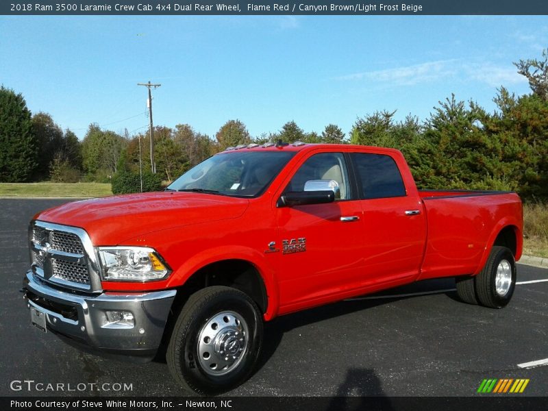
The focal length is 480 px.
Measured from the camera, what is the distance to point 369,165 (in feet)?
16.7

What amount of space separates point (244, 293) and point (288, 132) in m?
39.0

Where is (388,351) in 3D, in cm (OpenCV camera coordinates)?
(109, 139, 456)

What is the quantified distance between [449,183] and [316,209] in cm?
1662

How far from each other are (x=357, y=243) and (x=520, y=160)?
14.8 m

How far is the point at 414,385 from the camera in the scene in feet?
12.5

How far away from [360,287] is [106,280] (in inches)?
99.4

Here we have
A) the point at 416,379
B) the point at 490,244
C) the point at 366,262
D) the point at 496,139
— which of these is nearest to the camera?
the point at 416,379

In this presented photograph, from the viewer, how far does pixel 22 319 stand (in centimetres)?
538

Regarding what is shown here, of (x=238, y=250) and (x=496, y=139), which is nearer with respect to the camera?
(x=238, y=250)

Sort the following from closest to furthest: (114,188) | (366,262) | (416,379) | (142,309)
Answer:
(142,309) < (416,379) < (366,262) < (114,188)

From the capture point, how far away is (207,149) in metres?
67.4

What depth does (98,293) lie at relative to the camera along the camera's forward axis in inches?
129

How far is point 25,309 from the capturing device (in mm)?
5762

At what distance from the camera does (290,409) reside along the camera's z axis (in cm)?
342

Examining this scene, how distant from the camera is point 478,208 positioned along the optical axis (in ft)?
19.1

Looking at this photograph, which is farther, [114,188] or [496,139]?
[114,188]

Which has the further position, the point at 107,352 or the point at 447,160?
the point at 447,160

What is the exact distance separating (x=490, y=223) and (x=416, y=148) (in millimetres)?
15730

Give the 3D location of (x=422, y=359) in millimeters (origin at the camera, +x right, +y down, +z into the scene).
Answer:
(1362, 1413, 4375)

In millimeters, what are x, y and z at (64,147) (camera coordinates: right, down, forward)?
(-29429, -8113, 67062)

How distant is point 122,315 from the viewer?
10.6 ft

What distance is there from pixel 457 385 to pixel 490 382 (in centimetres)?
31
